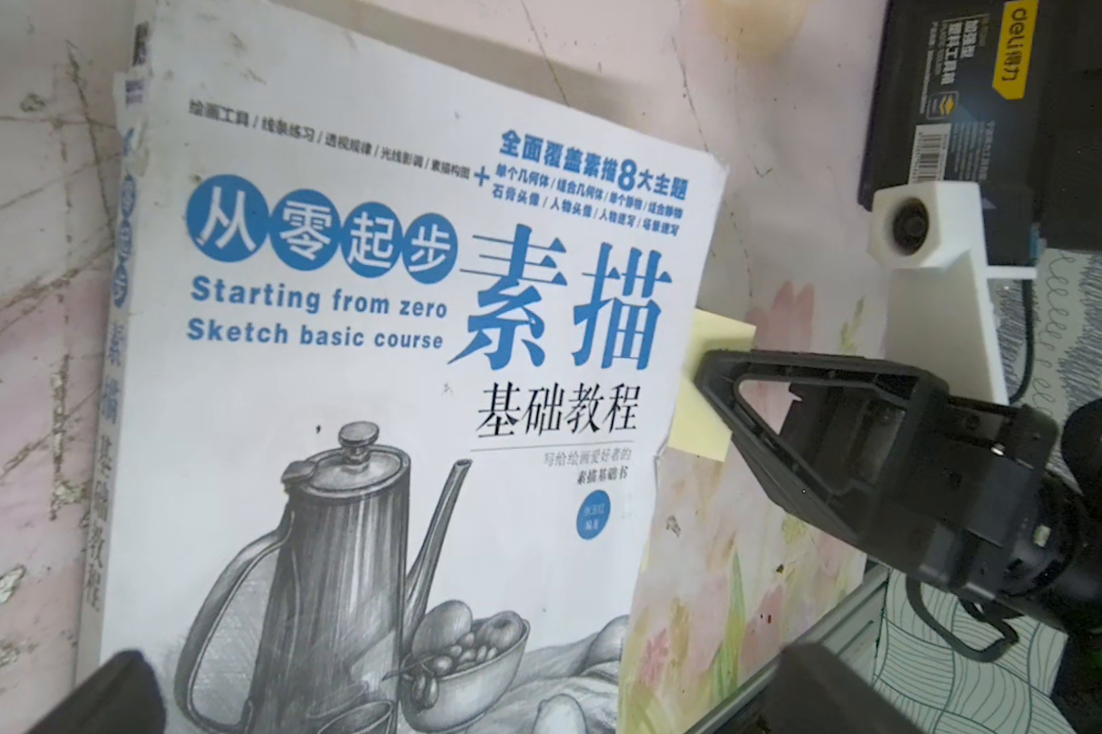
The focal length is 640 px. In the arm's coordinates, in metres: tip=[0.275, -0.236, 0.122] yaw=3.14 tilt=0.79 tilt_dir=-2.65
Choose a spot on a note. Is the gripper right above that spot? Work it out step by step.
Note: at (698, 427)
Going straight down, the gripper lands at: (235, 500)
Gap right in the picture ≈ 0.172 m
Gap up in the picture ≈ -0.010 m, ignoring height (the point only appears above the landing spot because of the viewpoint)
Picture right, in the arm's axes = (cos(yaw), sin(yaw)) = (cos(3.14), sin(3.14)) = (-1.000, 0.002)
Picture up, in the arm's axes = (-sin(yaw), cos(yaw)) = (-0.002, -1.000)
Move = gap right × picture right + gap up × picture up = 0.172 × (-1.000, 0.002) + (-0.010) × (-0.002, -1.000) = (-0.172, 0.010) m
Target = tip + move = (0.275, -0.236) + (-0.172, 0.010) = (0.103, -0.226) m
Length of the move = √((-0.172)² + 0.010²) = 0.172 m
Lined up (within 0.02 m)? 0.172 ≥ 0.02, so no
